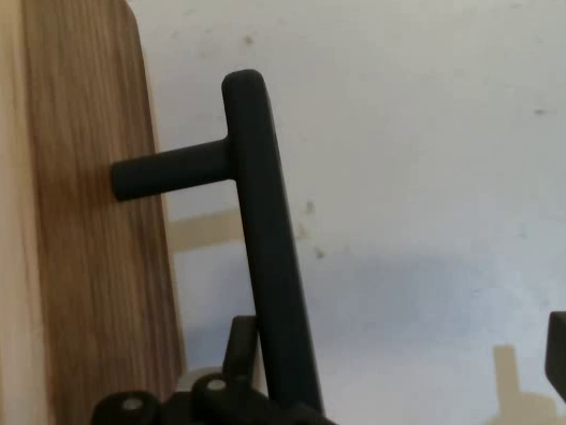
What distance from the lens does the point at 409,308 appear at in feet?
0.826

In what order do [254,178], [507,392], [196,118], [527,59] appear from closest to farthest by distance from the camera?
[254,178] → [507,392] → [527,59] → [196,118]

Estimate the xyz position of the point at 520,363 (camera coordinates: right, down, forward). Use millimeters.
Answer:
(87, 55, 240)

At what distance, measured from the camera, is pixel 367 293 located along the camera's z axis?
0.840 ft

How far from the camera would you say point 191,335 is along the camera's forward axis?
0.264m

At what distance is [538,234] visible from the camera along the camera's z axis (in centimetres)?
25.0

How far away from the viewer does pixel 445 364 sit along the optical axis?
0.801ft

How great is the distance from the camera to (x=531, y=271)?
0.811ft

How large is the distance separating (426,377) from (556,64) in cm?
13.7

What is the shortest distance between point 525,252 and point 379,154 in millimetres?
69

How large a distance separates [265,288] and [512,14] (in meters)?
0.175

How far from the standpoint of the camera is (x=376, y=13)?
0.287m

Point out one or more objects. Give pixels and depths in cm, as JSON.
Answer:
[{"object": "handle", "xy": [265, 242], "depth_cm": 18.1}]

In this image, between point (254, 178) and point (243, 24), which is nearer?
point (254, 178)

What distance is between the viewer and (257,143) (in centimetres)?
18.9

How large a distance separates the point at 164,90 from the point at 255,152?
0.401 ft

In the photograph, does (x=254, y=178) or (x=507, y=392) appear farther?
(x=507, y=392)

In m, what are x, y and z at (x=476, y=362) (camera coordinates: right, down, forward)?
(0.072, 0.056, 0.242)
